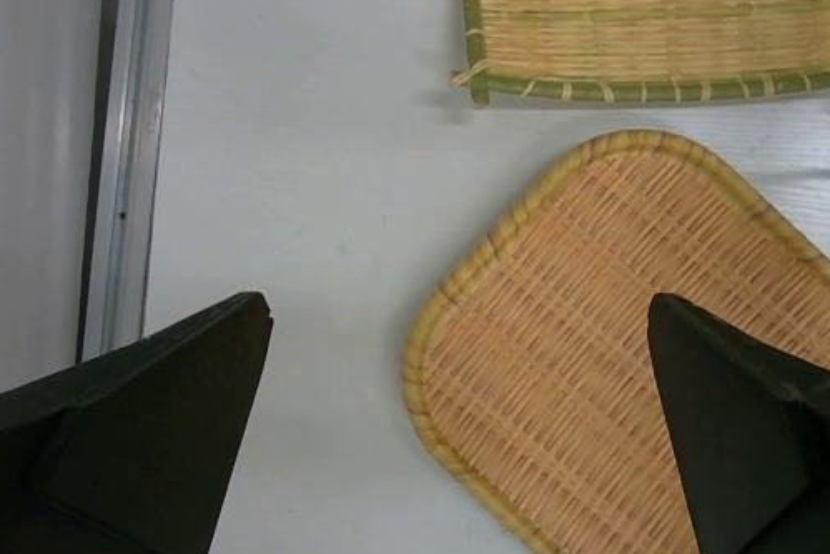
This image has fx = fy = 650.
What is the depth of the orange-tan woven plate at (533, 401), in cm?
30.8
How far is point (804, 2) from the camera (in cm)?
31.9
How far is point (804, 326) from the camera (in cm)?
31.4
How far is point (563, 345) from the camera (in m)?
0.32
